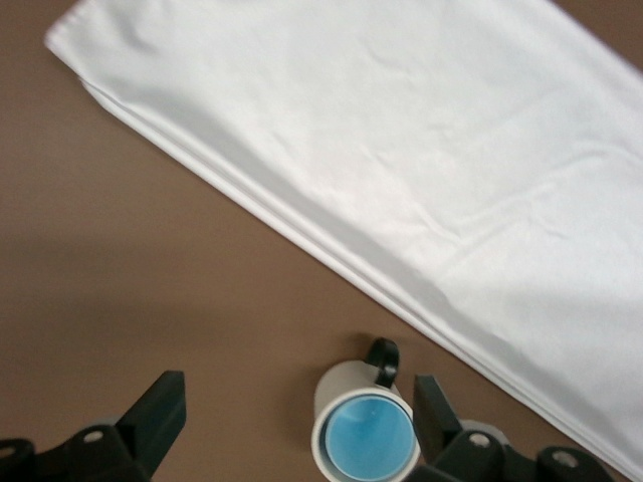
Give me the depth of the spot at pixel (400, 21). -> approximately 393 mm
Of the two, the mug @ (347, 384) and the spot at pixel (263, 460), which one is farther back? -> the spot at pixel (263, 460)
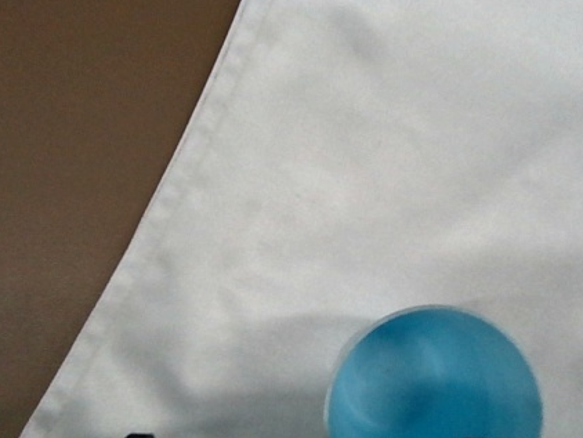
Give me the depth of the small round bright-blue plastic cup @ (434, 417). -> approximately 235 mm
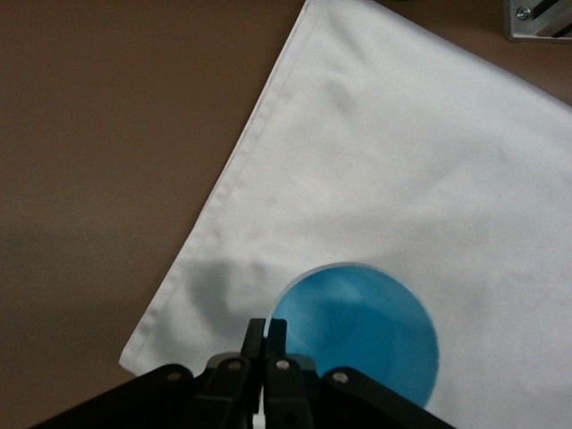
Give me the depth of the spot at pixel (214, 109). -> approximately 277 mm
